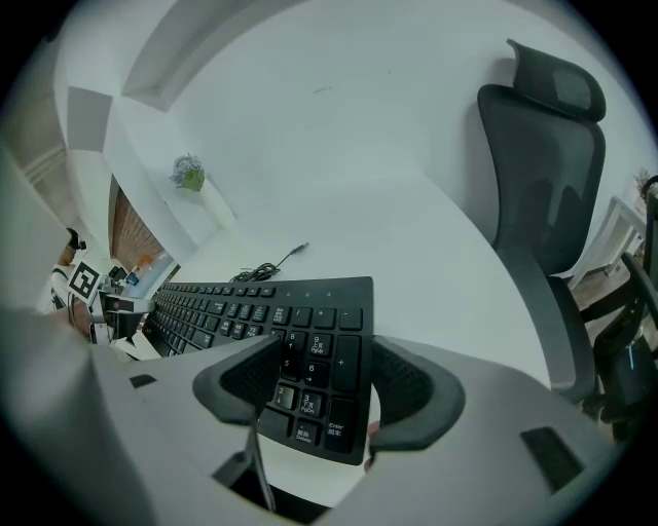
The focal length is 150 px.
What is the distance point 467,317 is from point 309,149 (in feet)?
1.647

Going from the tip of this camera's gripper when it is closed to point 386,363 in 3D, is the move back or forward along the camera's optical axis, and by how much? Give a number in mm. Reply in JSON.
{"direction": "back", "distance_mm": 25}

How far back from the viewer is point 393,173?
40.2cm

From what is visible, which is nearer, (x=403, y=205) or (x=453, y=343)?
(x=453, y=343)

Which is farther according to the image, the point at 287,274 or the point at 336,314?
the point at 287,274

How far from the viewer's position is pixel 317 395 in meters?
0.086

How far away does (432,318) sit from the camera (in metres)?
0.132

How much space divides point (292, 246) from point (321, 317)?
0.641 feet

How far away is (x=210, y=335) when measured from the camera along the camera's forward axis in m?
0.121

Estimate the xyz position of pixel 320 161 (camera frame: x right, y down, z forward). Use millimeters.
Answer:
(-24, -285, 415)

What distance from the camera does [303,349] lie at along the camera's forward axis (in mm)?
103

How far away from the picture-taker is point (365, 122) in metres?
0.321

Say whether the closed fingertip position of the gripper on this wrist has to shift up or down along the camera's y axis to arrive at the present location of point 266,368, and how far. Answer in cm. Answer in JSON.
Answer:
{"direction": "down", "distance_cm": 1.9}

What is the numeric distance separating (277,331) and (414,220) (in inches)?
10.05

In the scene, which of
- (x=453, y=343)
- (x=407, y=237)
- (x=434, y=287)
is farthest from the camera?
(x=407, y=237)

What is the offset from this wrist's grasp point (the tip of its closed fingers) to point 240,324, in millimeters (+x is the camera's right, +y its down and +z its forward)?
(-71, 5, 14)

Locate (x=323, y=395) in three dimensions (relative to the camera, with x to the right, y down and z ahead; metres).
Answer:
(-0.004, 0.093, 0.086)

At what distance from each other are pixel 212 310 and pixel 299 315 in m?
0.101

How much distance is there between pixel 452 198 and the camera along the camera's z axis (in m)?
0.407

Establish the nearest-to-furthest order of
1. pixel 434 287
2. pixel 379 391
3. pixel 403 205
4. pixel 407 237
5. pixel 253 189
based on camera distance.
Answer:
pixel 379 391 < pixel 434 287 < pixel 407 237 < pixel 403 205 < pixel 253 189

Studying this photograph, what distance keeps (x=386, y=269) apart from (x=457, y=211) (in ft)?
0.615

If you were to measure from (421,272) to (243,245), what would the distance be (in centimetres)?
37.8

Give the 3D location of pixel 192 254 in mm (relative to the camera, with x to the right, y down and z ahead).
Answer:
(-596, -18, 555)

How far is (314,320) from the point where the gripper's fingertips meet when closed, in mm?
9

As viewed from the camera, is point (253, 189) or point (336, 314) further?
point (253, 189)

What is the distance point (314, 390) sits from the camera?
0.290ft

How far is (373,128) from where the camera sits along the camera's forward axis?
12.93 inches
